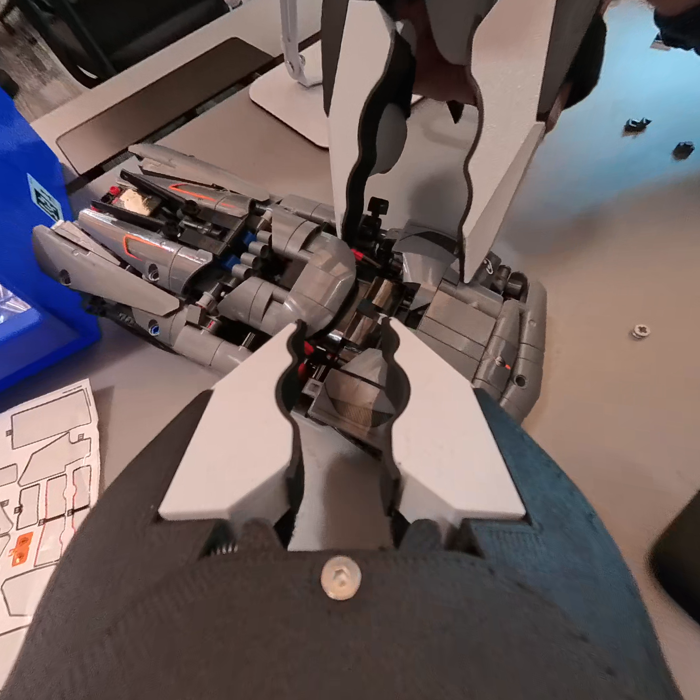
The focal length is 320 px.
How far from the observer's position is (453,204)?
249mm

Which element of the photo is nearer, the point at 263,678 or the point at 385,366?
the point at 263,678

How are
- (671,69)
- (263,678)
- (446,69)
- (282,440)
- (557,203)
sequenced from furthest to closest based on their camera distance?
(671,69) > (557,203) > (446,69) > (282,440) > (263,678)

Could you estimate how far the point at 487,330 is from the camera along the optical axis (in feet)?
0.510

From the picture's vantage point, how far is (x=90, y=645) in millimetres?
41

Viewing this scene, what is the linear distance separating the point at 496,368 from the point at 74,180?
1.438 feet

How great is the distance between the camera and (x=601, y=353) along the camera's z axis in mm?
188

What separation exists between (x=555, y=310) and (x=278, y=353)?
18.1 cm

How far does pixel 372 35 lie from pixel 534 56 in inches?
2.56

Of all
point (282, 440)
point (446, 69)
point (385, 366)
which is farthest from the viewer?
point (446, 69)

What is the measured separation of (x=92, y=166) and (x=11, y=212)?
0.556 feet

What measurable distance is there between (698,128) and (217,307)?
0.371m

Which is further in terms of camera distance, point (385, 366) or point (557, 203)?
point (557, 203)

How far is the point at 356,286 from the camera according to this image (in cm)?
17.0

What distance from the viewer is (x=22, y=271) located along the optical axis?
0.597 ft

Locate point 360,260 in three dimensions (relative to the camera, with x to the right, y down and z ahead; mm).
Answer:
(5, -48, 173)

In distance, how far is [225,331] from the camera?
17.2cm

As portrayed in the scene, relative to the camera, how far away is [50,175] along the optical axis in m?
0.300

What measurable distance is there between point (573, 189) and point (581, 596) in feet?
0.909

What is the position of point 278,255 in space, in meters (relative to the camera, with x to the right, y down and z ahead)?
(-0.039, -0.051, 0.172)

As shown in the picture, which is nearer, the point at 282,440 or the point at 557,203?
the point at 282,440

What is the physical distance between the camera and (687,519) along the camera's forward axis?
146mm

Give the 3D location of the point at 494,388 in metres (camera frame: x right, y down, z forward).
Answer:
(0.066, 0.018, 0.147)
